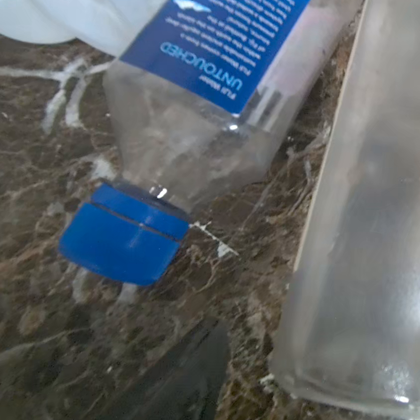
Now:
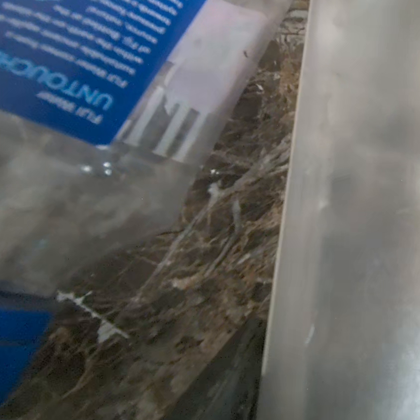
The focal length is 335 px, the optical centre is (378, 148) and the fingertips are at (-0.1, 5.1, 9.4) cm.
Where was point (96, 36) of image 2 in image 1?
[232, 38]
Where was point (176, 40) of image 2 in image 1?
[282, 42]
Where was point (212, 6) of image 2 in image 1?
[304, 15]
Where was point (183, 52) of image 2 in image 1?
[283, 49]
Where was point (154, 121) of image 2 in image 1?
[253, 99]
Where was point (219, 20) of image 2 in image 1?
[307, 24]
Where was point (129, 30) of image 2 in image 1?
[252, 34]
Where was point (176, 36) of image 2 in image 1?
[282, 39]
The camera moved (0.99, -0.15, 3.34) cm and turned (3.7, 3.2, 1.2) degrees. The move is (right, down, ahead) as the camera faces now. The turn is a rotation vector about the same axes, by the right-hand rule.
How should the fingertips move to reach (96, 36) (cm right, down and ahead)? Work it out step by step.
Same point in image 1: (232, 38)
Lens distortion: small
With the camera's turn undone = (232, 38) rotated by (-3.7, -3.2, -1.2) degrees = (210, 62)
Disparity in x = 210 − 96 = 114 px
Pixels from centre = 210 − 378 = -168 px
Depth = (focal length × move right − pixels from centre × move ahead) ÷ disparity = (335 × 0.99 − (-168) × 3.34) ÷ 114 = (331.65 − (-561.12)) ÷ 114 = 892.77 ÷ 114 = 7.8 cm
Right of the camera = (x − centre x) × depth ÷ focal length = (96 − 378) × 7.8 ÷ 335 = -6.6 cm
Down from the camera = (y − centre y) × depth ÷ focal length = (36 − 148) × 7.8 ÷ 335 = -2.6 cm
Offset = (right, down, depth) − fingertips = (-6.6, -2.6, 7.8) − (-0.1, 5.1, 9.4) = (-6.5, -7.7, -1.6) cm
Between the fingers? no
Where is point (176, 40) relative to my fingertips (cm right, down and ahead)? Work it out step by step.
Same point in image 1: (282, 42)
Lens distortion: small
With the camera's turn undone = (282, 42) rotated by (-3.7, -3.2, -1.2) degrees = (261, 66)
Disparity in x = 261 − 176 = 85 px
Pixels from centre = 261 − 378 = -117 px
Depth = (focal length × move right − pixels from centre × move ahead) ÷ disparity = (335 × 0.99 − (-117) × 3.34) ÷ 85 = (331.65 − (-390.78)) ÷ 85 = 722.43 ÷ 85 = 8.5 cm
Right of the camera = (x − centre x) × depth ÷ focal length = (176 − 378) × 8.5 ÷ 335 = -5.1 cm
Down from the camera = (y − centre y) × depth ÷ focal length = (40 − 148) × 8.5 ÷ 335 = -2.7 cm
Offset = (right, down, depth) − fingertips = (-5.1, -2.7, 8.5) − (-0.1, 5.1, 9.4) = (-5.0, -7.8, -0.9) cm
Between the fingers? no
